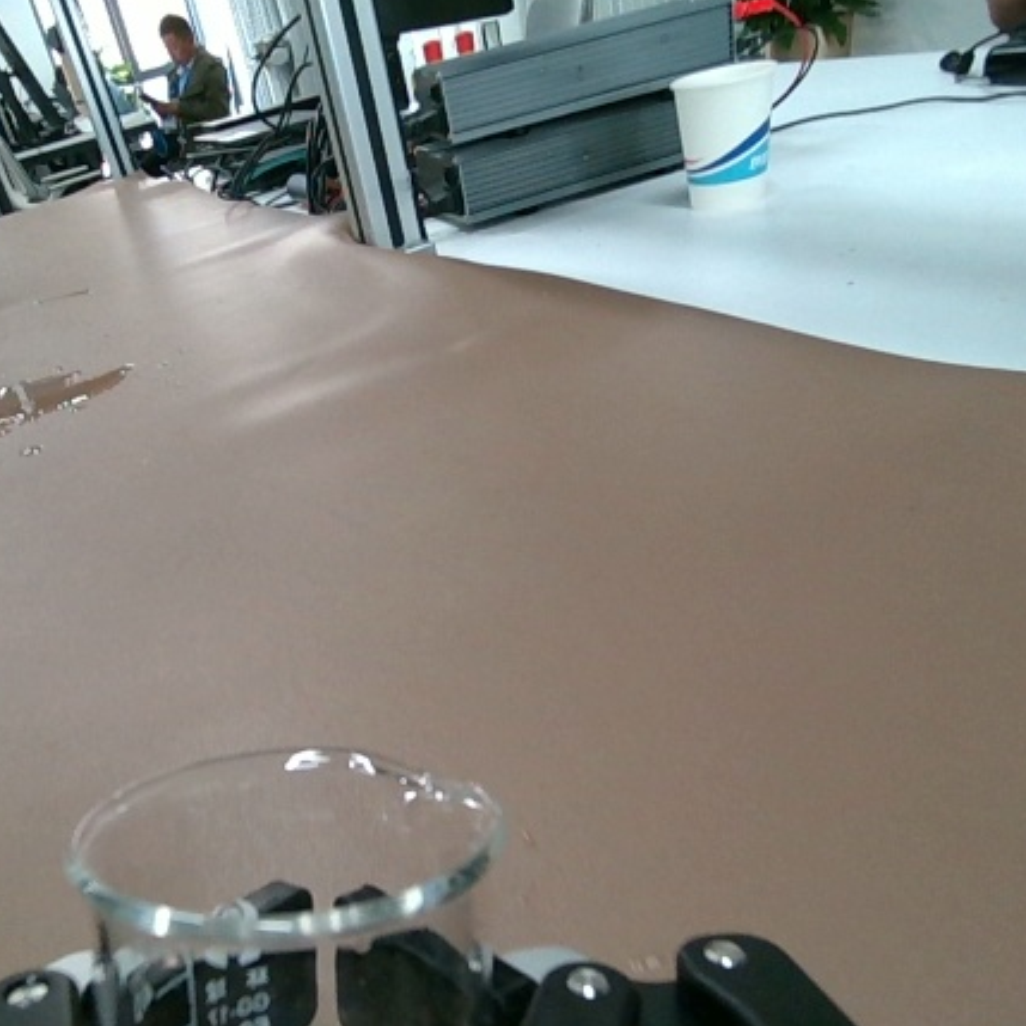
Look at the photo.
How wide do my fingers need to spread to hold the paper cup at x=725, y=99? approx. 57 mm
